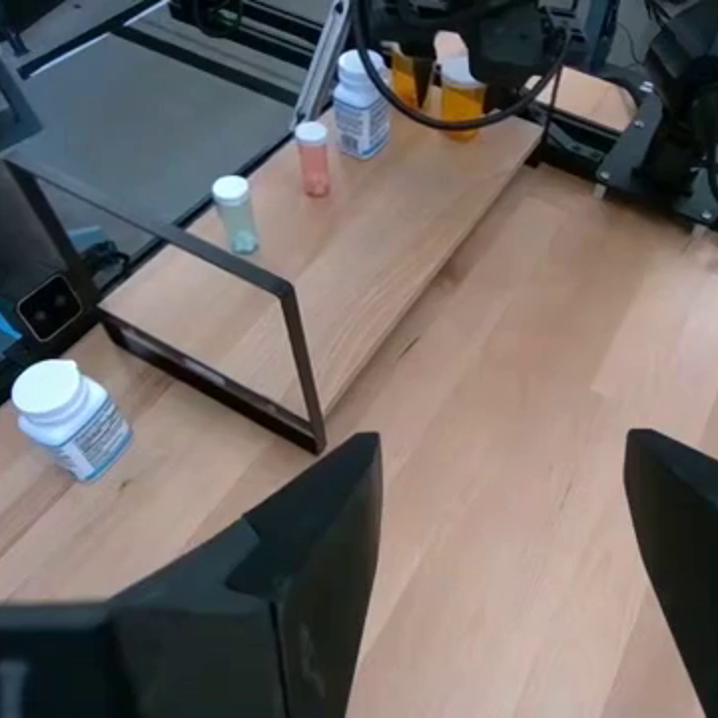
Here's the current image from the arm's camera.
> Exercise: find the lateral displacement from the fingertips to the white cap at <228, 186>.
18.0cm to the left.
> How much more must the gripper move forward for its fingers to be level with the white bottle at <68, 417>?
26.3cm.
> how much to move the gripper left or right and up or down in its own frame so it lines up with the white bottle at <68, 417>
25.3cm to the left, 12.3cm down.
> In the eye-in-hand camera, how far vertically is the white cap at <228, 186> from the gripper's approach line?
0.5cm up.
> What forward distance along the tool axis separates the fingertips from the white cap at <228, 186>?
39.5cm.
